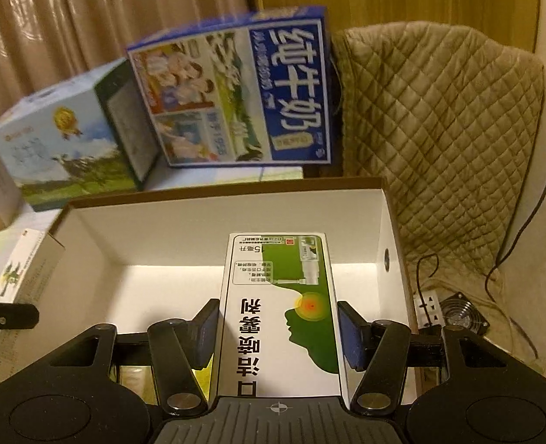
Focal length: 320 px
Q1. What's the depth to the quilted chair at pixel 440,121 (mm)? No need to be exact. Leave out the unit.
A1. 467

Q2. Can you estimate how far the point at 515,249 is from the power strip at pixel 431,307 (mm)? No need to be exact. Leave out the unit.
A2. 258

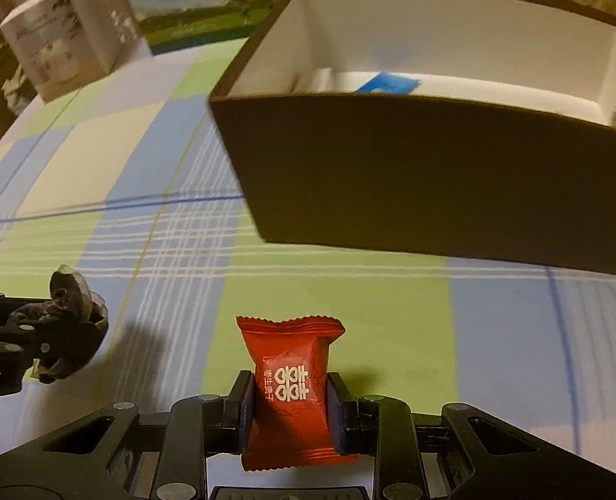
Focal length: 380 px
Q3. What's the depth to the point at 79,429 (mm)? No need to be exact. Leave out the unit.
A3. 68

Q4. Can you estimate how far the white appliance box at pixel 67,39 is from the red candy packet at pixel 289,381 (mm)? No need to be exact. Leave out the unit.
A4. 612

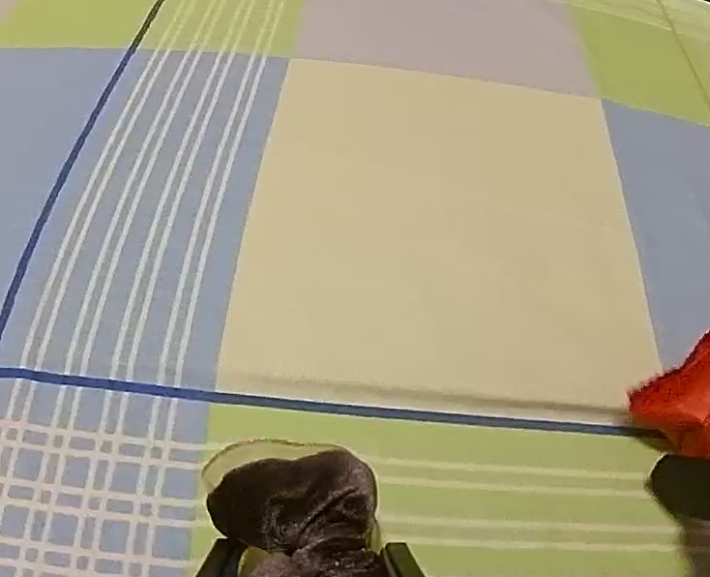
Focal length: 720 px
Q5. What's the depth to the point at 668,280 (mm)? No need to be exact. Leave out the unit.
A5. 257

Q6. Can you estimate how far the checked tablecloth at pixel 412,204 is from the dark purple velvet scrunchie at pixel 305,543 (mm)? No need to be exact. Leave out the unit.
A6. 152

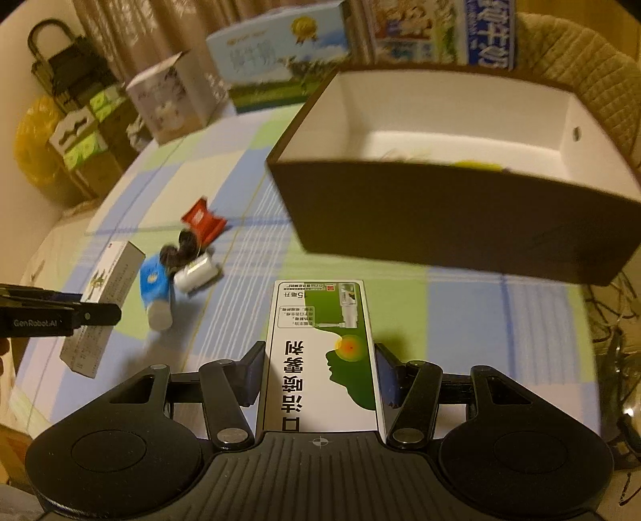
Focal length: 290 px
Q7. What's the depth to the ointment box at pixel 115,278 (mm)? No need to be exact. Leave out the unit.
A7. 222

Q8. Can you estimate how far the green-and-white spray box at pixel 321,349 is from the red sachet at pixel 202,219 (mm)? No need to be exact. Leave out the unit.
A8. 299

